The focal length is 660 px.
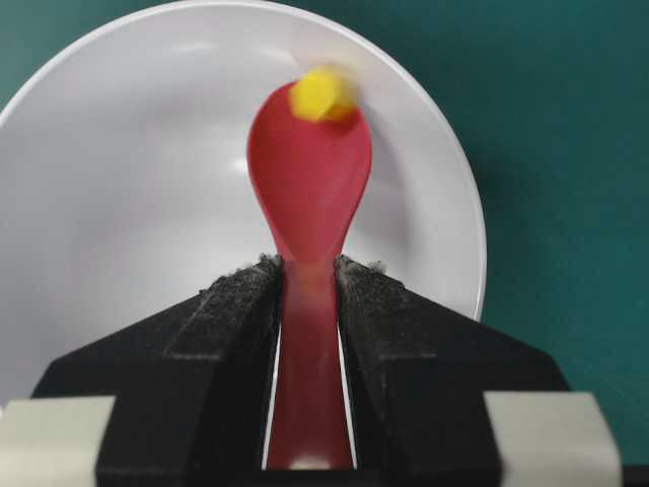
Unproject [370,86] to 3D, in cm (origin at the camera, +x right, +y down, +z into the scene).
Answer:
(1.6, -5.2, 20.6)

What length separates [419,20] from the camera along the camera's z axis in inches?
10.58

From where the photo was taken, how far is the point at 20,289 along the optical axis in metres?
0.20

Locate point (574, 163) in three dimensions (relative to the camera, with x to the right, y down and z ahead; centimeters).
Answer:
(10.3, -3.6, 26.7)

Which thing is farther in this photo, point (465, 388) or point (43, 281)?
point (43, 281)

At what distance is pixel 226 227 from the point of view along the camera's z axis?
0.798 feet

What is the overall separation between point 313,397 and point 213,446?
0.147 feet

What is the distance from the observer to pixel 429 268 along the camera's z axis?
0.21 meters

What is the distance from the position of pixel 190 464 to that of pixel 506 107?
0.757 ft

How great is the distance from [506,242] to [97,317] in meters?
0.16

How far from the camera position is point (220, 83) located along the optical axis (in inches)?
8.76

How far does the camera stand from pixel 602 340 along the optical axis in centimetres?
26.1

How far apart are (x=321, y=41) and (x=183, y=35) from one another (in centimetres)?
4.4

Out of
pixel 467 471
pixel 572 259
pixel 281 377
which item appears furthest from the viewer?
pixel 572 259

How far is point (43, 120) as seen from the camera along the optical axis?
0.663 feet

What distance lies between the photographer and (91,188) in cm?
22.4

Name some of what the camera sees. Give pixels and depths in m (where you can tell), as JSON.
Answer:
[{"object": "spoon", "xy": [309, 194], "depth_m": 0.168}, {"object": "bowl", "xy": [133, 203], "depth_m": 0.235}, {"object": "block", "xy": [321, 93]}]

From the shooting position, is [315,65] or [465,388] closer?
[465,388]
